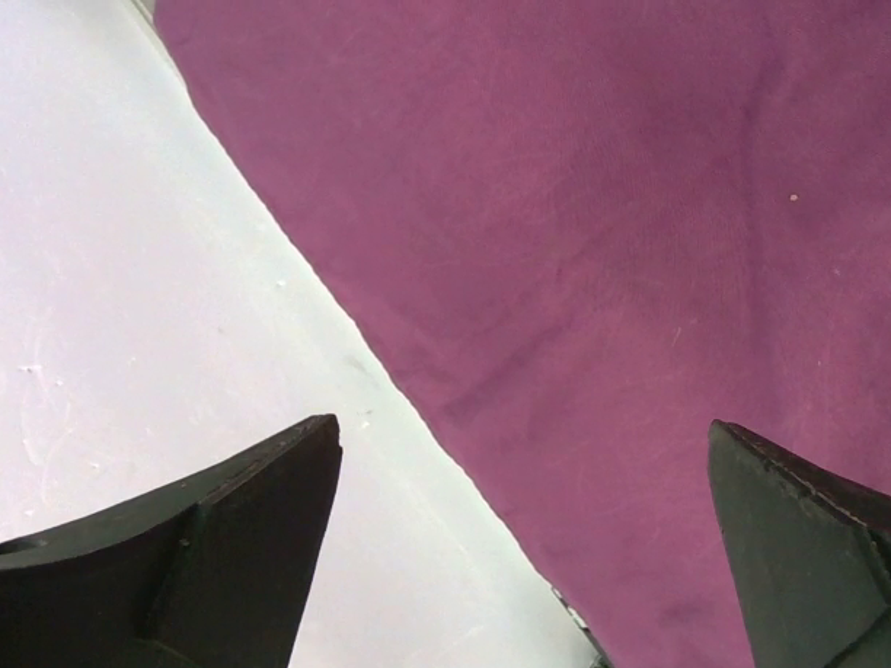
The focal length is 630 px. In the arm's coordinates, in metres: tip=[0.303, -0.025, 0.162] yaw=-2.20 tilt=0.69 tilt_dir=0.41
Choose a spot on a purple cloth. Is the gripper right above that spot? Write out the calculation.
Purple cloth: pixel (658, 214)
Spot straight below the gripper: (736, 246)
Error right in the image ≈ -0.035 m
Error up in the image ≈ 0.005 m
Image right, in the arm's axes = (cos(yaw), sin(yaw)) = (cos(-2.20), sin(-2.20)) = (-0.589, -0.808)
Image up, in the arm's axes = (-sin(yaw), cos(yaw)) = (0.808, -0.589)
Move = error right * image right + error up * image up = -0.035 * (-0.589, -0.808) + 0.005 * (0.808, -0.589) = (0.025, 0.025) m
New position = tip + move = (0.303, -0.025) + (0.025, 0.025) = (0.328, 0.000) m
Distance to move = sqrt(0.025^2 + 0.025^2) = 0.035 m
Lined up (within 0.02 m)? 0.035 >= 0.02, so no
